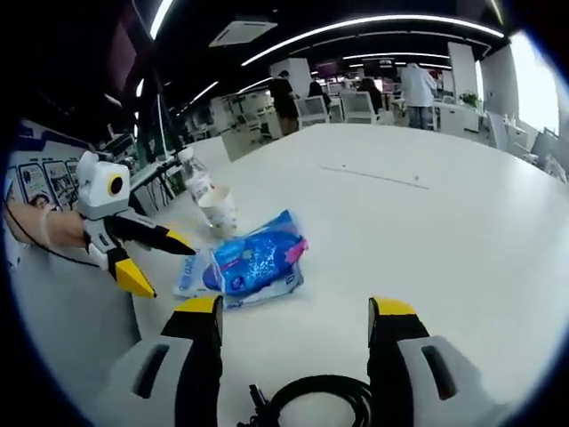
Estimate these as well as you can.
Camera distance of pixel <274, 309>? Measure in inches.
Answer: Around 8.2 inches
Camera distance of pixel <250, 253>? Measure in inches.
Answer: Around 9.8 inches
Camera distance of pixel <335, 74>? Measure in inches.
Answer: Around 102.3 inches
Camera distance of pixel <426, 109>? Measure in inches.
Answer: Around 67.3 inches
